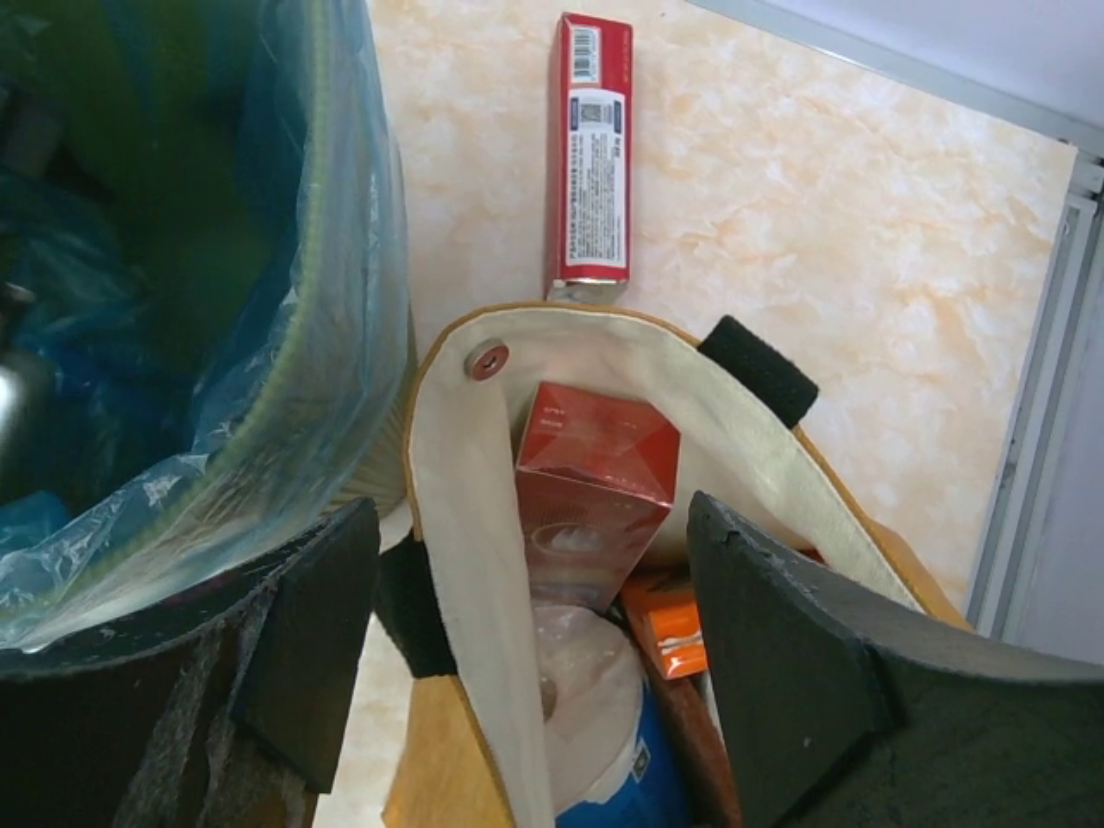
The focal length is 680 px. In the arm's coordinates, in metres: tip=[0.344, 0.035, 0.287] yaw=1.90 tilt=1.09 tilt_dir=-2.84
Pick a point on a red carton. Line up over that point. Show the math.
Red carton: at (599, 456)
Going straight down, the gripper lands at: (525, 530)
Error right in the picture ≈ 0.026 m
Error up in the picture ≈ 0.027 m
Picture right, in the arm's axes = (cos(yaw), sin(yaw)) = (cos(1.90), sin(1.90)) = (-0.323, 0.946)
Picture up, in the arm's axes = (-sin(yaw), cos(yaw)) = (-0.946, -0.323)
Move = error right * picture right + error up * picture up = 0.026 * (-0.323, 0.946) + 0.027 * (-0.946, -0.323) = (-0.034, 0.016) m
Target = tip + move = (0.344, 0.035) + (-0.034, 0.016) = (0.310, 0.051) m
Distance to move = sqrt((-0.034)^2 + 0.016^2) = 0.038 m
Already lined up (within 0.02 m)? 0.038 >= 0.02, so no
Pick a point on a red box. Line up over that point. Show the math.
Red box: at (592, 56)
Going straight down, the gripper lands at: (525, 530)
Error right in the picture ≈ 0.044 m
Error up in the picture ≈ 0.307 m
Picture right, in the arm's axes = (cos(yaw), sin(yaw)) = (cos(1.90), sin(1.90)) = (-0.323, 0.946)
Picture up, in the arm's axes = (-sin(yaw), cos(yaw)) = (-0.946, -0.323)
Move = error right * picture right + error up * picture up = 0.044 * (-0.323, 0.946) + 0.307 * (-0.946, -0.323) = (-0.305, -0.058) m
Target = tip + move = (0.344, 0.035) + (-0.305, -0.058) = (0.039, -0.023) m
Distance to move = sqrt((-0.305)^2 + (-0.058)^2) = 0.310 m
Already lined up (within 0.02 m)? 0.310 >= 0.02, so no
